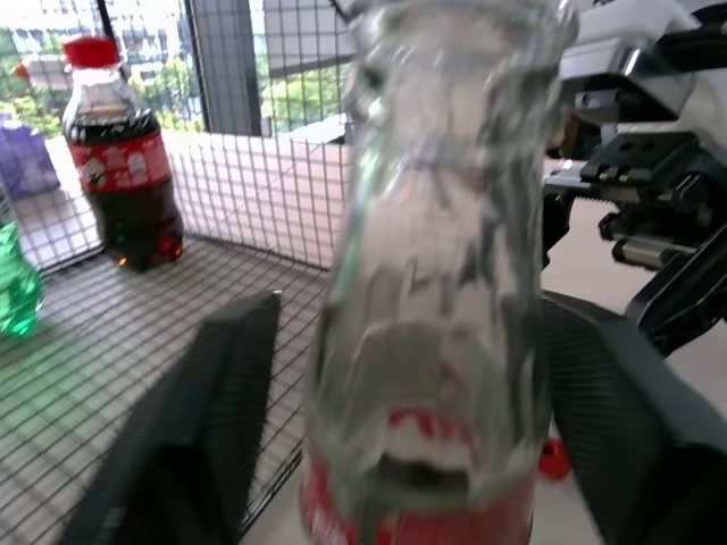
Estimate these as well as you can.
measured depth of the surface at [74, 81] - 300 mm
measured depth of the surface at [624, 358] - 69 mm
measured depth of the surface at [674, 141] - 150 mm
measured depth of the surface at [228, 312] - 83 mm
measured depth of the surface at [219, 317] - 81 mm
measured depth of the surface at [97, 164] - 298 mm
